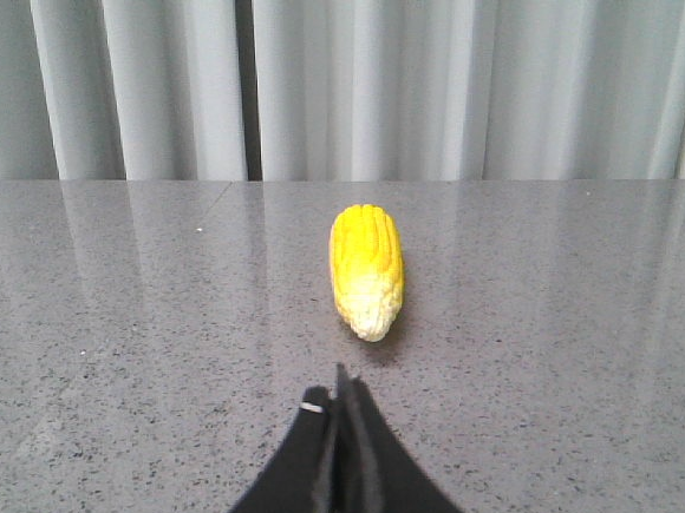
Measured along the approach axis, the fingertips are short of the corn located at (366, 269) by 22.0 centimeters.
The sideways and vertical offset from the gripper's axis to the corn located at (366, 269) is 1.8 centimeters to the right and 4.8 centimeters down.
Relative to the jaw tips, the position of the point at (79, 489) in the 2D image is lower.
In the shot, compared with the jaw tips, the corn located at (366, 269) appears higher.
